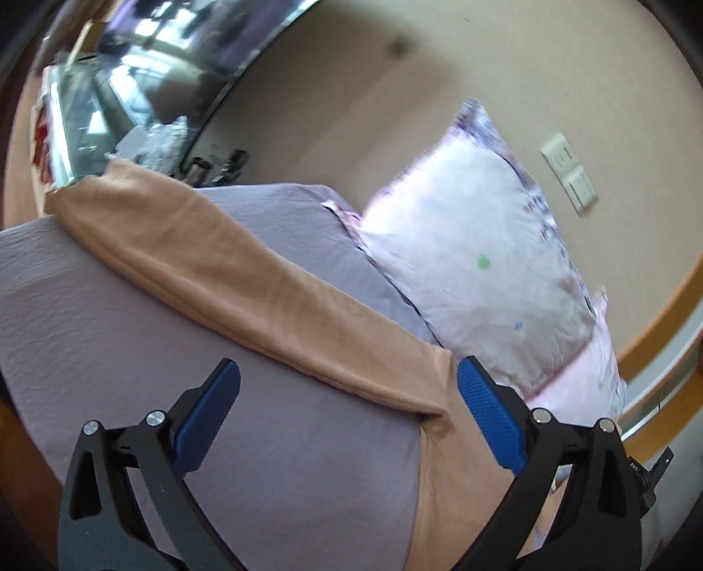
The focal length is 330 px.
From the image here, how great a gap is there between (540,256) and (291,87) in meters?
0.82

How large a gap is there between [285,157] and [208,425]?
89.3 cm

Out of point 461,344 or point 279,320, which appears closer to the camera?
point 279,320

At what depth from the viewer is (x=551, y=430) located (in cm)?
6.4

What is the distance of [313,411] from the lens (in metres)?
0.22

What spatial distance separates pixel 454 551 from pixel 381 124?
87.5 cm

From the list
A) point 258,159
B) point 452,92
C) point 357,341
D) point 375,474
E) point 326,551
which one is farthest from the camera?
point 258,159

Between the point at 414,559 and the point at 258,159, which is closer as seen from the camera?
the point at 414,559

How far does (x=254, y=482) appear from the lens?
14.8 centimetres

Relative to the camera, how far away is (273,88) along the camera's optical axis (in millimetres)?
753

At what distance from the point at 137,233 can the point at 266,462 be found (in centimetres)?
18.8

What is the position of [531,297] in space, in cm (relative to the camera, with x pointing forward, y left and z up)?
(46.9, -31.5, 1.2)

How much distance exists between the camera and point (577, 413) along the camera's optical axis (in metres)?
0.52

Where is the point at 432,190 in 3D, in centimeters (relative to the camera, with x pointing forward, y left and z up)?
(54.5, -15.5, 21.7)

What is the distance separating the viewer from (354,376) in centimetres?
27.0

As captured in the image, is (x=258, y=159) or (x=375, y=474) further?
(x=258, y=159)

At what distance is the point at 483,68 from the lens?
57.7 centimetres

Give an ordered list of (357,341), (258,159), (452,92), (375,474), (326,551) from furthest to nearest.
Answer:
(258,159), (452,92), (357,341), (375,474), (326,551)

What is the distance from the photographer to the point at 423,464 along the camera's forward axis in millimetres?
260

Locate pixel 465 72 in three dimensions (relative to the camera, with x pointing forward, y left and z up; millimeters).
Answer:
(597, -306, 619)

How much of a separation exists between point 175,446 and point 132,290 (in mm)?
156

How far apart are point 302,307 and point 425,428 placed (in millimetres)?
184

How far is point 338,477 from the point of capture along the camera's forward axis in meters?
0.19
